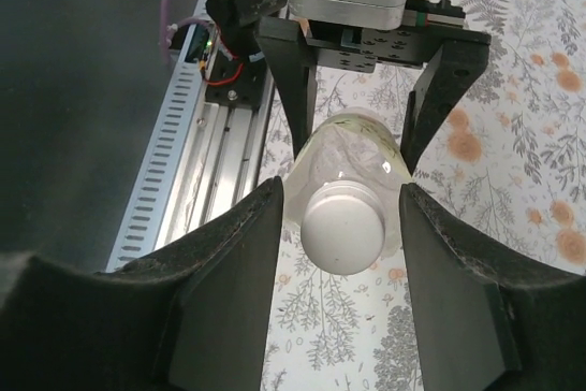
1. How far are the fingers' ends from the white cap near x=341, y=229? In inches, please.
About 0.5 inches.
